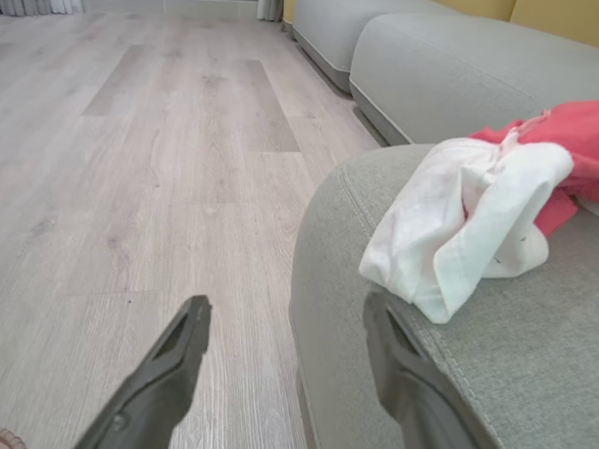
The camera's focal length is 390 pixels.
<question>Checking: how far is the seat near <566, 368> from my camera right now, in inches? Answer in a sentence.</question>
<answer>Seen from the camera, the seat near <566, 368> lies at a depth of 7.6in.</answer>
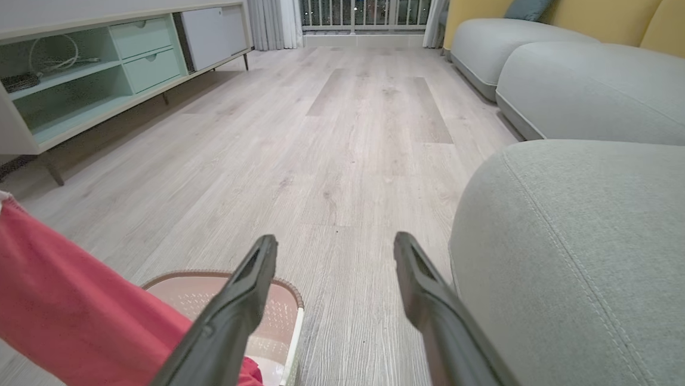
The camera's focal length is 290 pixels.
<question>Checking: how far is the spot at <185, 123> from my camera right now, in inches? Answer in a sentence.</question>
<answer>Seen from the camera, the spot at <185, 123> lies at a depth of 62.9in.</answer>
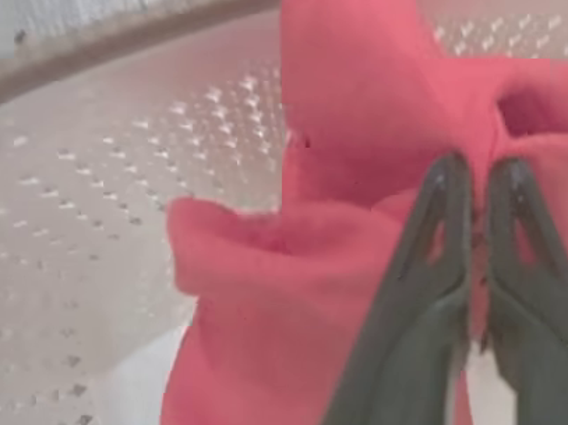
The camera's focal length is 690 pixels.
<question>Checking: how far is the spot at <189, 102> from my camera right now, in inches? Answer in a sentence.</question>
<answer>Seen from the camera, the spot at <189, 102> lies at a depth of 10.4in.</answer>
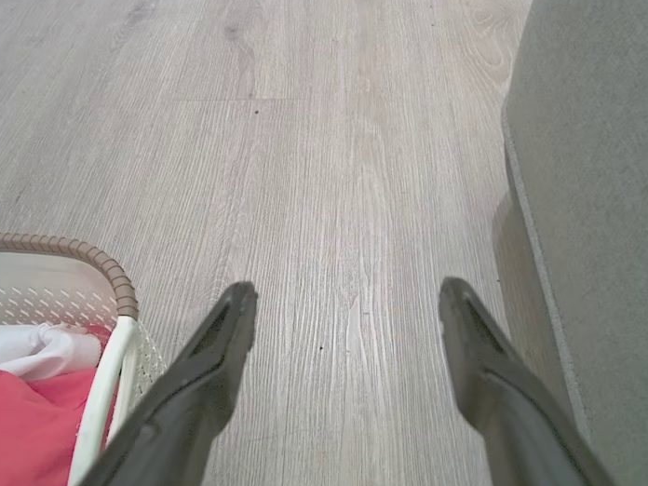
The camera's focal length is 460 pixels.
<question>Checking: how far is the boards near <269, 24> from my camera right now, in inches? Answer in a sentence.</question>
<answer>Seen from the camera, the boards near <269, 24> lies at a depth of 28.2in.</answer>
